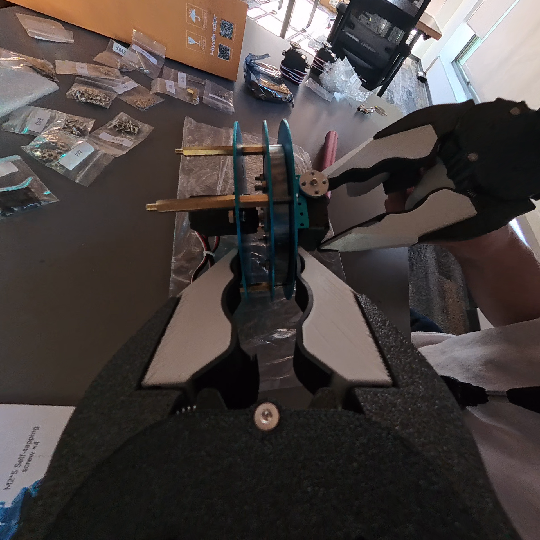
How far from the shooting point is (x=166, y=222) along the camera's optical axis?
0.682ft

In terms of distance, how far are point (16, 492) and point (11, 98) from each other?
30.8cm

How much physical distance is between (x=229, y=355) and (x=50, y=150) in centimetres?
25.9

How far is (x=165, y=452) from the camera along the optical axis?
0.150 feet

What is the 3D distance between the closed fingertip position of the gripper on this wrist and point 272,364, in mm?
94

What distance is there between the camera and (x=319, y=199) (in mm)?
150

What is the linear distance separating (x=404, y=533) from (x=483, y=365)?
10.37 inches

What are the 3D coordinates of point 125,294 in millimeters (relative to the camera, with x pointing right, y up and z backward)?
(-109, -18, -170)

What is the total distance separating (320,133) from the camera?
0.38 metres

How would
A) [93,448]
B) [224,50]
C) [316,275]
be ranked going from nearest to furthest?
[93,448] → [316,275] → [224,50]

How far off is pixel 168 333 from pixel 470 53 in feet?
17.90

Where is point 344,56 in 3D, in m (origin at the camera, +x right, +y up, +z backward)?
(0.574, 1.656, -1.754)

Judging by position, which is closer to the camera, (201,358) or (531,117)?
(201,358)

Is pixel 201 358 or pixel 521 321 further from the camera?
pixel 521 321

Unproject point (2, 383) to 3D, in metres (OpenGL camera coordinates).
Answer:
(-0.151, -0.064, -0.128)

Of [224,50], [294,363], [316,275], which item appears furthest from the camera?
[224,50]

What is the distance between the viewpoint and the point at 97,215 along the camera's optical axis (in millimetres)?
191

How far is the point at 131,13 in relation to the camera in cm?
28.8

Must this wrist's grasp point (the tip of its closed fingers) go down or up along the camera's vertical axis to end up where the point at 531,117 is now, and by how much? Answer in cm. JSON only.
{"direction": "up", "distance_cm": 8.6}

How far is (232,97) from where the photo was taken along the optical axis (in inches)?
13.35

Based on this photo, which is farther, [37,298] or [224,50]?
[224,50]

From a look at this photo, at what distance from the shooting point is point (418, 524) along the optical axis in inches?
1.49

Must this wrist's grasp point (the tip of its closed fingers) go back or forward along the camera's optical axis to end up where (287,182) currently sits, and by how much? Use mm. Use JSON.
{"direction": "back", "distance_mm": 36}

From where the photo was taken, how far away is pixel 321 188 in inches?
5.86

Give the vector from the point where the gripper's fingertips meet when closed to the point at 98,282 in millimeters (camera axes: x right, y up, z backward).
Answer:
(-127, -24, -15)

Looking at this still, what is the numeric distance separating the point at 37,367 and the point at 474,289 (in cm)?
37.0

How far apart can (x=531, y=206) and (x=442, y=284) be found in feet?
5.66
